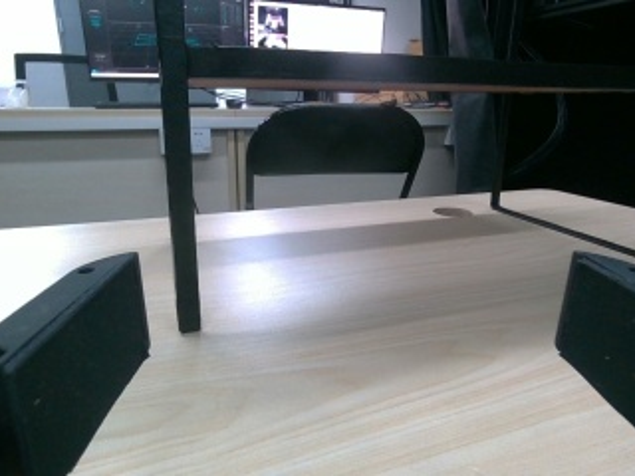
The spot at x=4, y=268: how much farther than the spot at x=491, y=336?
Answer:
10.0cm.
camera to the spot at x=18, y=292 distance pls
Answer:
34.5cm.
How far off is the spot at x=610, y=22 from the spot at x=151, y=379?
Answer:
155.4cm.
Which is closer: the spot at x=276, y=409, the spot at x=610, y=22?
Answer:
The spot at x=276, y=409.
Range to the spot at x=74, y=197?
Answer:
138.9cm.
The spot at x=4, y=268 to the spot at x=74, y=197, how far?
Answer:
112.8cm.
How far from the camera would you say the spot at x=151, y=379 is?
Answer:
24.0cm.
